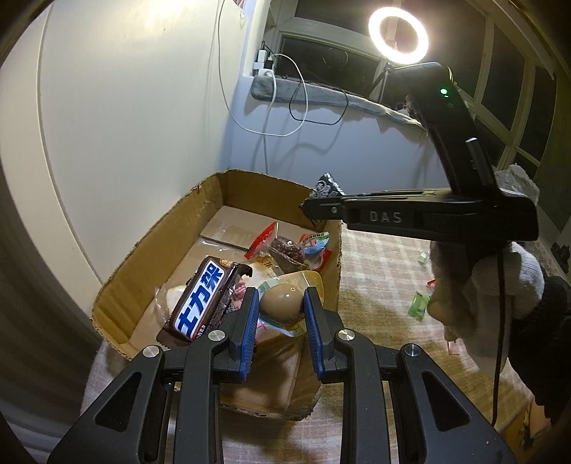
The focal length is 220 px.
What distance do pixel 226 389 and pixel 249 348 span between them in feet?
0.34

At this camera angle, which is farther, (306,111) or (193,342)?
(306,111)

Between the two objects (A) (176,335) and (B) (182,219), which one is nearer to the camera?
(A) (176,335)

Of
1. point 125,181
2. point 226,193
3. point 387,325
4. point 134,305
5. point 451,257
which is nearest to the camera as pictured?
point 451,257

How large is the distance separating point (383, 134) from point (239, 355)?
766mm

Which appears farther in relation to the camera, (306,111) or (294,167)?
(294,167)

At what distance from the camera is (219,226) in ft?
0.92

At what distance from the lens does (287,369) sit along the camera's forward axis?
0.16 m

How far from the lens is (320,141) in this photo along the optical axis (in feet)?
2.18

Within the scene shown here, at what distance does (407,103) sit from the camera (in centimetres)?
105.4

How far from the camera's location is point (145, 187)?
231mm

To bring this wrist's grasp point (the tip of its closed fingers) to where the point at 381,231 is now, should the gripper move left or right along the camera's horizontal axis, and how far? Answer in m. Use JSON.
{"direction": "right", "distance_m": 0.055}

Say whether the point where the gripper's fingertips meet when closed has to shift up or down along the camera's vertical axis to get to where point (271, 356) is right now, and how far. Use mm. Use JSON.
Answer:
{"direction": "down", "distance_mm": 67}

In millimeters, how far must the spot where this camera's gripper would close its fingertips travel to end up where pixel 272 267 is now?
70

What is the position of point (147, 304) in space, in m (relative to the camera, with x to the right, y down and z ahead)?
(-0.129, 0.065, 0.176)

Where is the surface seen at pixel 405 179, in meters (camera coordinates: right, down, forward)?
(0.471, -0.221, 0.723)

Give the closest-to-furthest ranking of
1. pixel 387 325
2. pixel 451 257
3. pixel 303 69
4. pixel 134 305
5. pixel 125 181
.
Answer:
1. pixel 451 257
2. pixel 134 305
3. pixel 125 181
4. pixel 387 325
5. pixel 303 69

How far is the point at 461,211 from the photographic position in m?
0.07

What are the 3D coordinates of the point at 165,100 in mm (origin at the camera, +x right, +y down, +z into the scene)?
(-151, -178, 215)

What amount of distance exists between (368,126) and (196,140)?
0.54 metres

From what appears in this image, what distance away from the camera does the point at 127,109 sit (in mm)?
149

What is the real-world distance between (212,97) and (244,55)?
0.26m

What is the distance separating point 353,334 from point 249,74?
0.82 m

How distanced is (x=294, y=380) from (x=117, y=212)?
0.23 m

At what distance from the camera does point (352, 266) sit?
0.912 ft

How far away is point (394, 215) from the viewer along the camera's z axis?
3.97 inches

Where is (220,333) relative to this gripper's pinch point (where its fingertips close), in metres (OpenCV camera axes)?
(-0.024, 0.003, -0.052)
